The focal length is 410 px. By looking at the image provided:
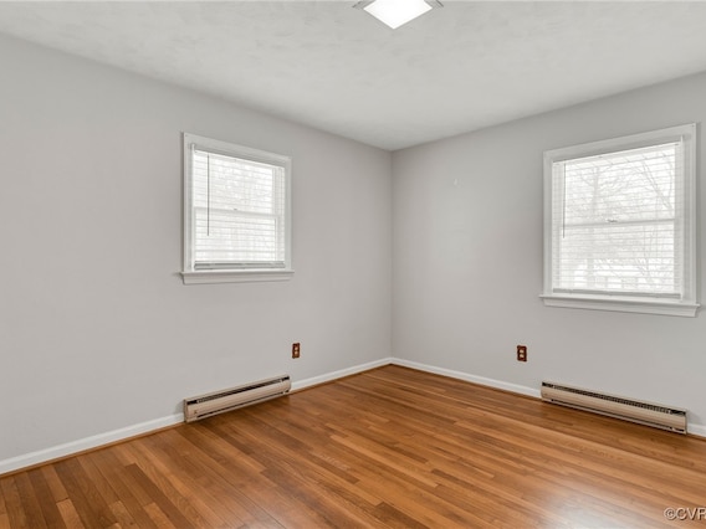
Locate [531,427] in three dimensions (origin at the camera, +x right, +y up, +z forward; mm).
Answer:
(1308, -1200, 3023)

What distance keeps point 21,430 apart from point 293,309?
83.4 inches

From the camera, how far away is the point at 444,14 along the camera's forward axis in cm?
219

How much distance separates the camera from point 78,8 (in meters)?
2.11

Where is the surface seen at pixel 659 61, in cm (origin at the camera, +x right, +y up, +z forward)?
(201, 133, 272)

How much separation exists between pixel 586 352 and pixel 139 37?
155 inches

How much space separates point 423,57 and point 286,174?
1.62 m

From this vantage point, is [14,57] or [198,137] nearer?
[14,57]

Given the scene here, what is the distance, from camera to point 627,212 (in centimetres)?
323

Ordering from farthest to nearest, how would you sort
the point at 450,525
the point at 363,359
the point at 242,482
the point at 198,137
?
the point at 363,359 > the point at 198,137 > the point at 242,482 > the point at 450,525

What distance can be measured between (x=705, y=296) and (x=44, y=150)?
445 cm

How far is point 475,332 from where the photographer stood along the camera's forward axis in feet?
13.6

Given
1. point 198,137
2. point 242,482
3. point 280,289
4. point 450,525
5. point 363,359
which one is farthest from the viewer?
point 363,359

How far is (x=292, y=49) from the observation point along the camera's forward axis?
253 centimetres

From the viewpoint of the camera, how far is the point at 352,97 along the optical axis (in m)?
3.29

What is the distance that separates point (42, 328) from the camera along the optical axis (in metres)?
2.44

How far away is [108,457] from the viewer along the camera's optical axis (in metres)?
2.51

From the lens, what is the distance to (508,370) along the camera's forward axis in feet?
12.8

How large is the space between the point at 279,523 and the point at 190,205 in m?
2.24

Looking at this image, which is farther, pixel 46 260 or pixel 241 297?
pixel 241 297

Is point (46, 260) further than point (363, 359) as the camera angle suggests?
No

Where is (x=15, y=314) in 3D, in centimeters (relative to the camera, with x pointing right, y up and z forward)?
(-198, -29, 234)

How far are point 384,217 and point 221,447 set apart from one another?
3.07m
